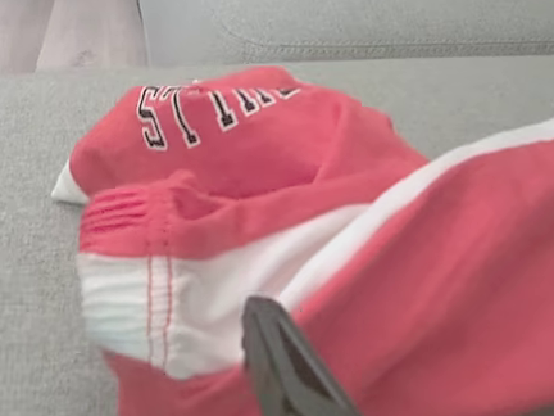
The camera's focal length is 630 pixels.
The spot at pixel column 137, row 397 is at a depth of 125 millimeters.
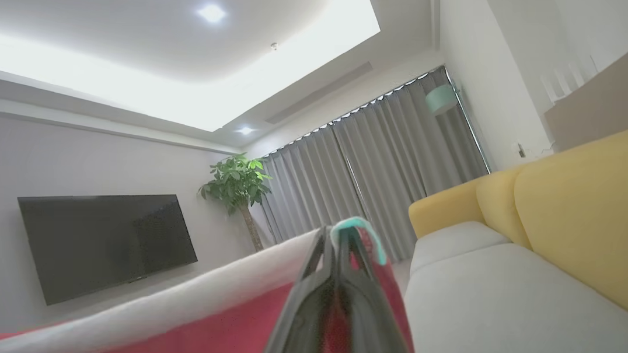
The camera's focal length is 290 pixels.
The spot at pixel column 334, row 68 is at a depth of 3428 millimeters.
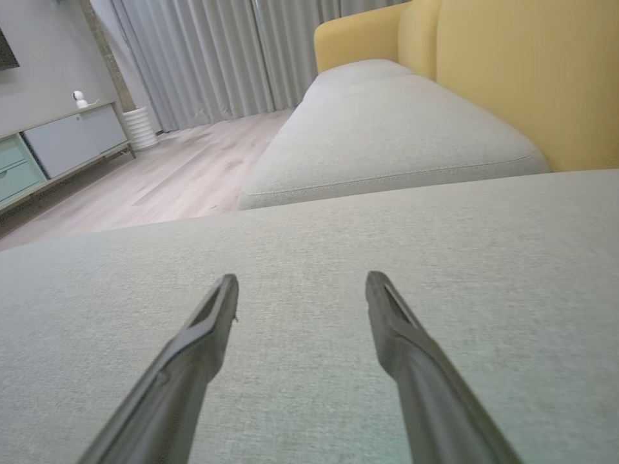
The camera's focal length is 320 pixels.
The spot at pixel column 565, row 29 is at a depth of 502 millimeters.
